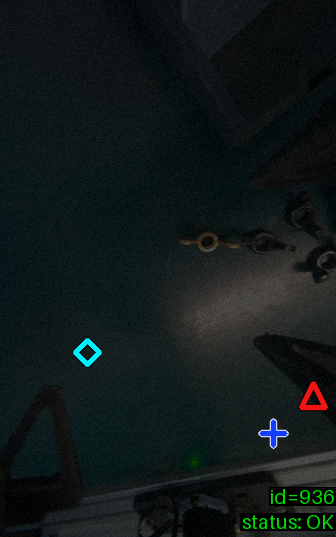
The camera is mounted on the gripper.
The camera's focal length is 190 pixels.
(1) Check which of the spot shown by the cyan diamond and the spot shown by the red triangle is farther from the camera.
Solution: The spot shown by the cyan diamond.
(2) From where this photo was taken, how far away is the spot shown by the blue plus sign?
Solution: Approximately 22.1 cm.
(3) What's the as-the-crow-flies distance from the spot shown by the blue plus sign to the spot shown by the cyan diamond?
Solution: Approximately 22.8 cm.
